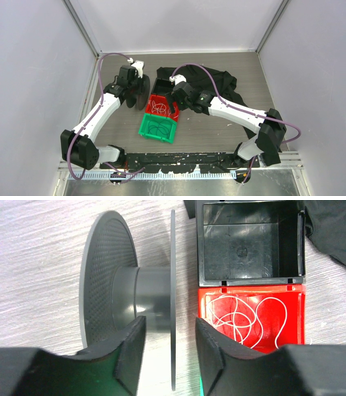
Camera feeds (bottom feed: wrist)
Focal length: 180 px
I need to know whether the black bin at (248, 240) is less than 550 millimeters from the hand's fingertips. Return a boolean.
true

